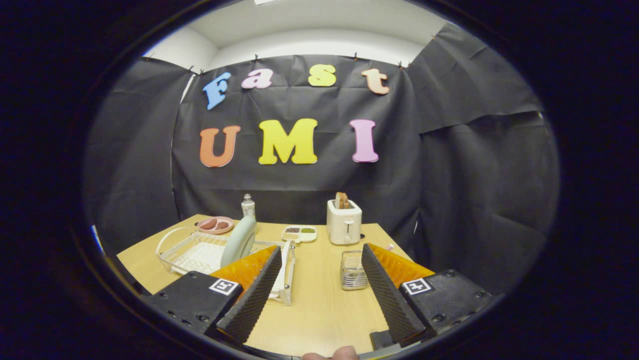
### Measured from the camera, is pixel (418, 220) farther than the white toaster at (344, 222)? Reply YES or NO.
YES

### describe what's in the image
A fisheye view of two gripper fingers over a wooden table with a white toaster holding bread, a white rack, a clear bottle and some dishes, with black curtains behind carrying colourful letters that spell "Fast UMI".

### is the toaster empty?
No, there's bread sticking out of the top.

### Please report the distance between the lens and the small divided dish at (299, 233).
26.9 in

